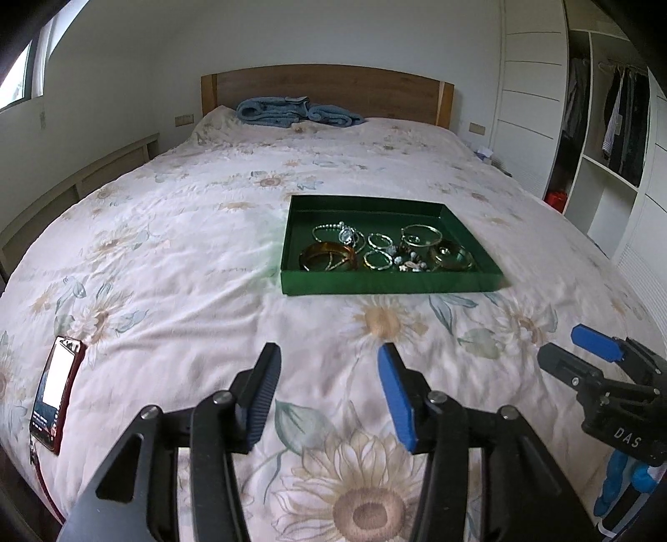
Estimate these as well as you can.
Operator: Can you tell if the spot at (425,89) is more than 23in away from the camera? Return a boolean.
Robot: true
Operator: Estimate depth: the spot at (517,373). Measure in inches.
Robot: The depth is 8.4in.
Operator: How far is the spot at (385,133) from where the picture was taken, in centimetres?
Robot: Roughly 125.2cm.
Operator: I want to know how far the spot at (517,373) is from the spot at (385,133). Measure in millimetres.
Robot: It's about 1402mm.
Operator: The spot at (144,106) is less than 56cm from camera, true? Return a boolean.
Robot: false
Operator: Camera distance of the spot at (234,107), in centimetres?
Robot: About 142.8cm from the camera.
